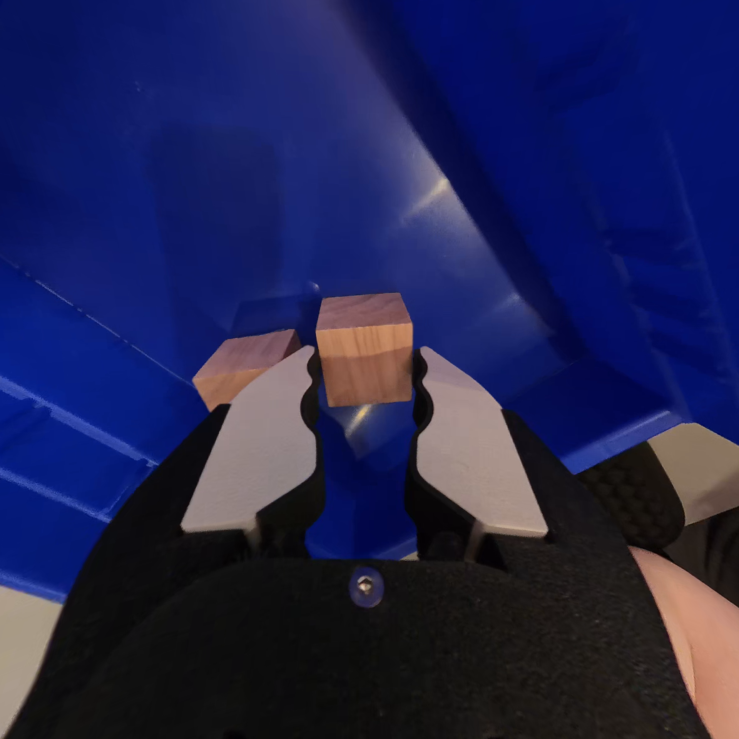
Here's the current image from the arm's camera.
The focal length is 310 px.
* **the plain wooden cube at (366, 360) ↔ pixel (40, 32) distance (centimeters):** 15.7
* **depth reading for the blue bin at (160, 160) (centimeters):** 12.4
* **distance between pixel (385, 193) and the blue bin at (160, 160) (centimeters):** 9.2
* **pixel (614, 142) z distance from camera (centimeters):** 7.3
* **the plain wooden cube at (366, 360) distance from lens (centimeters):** 12.8
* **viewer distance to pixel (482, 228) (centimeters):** 14.1
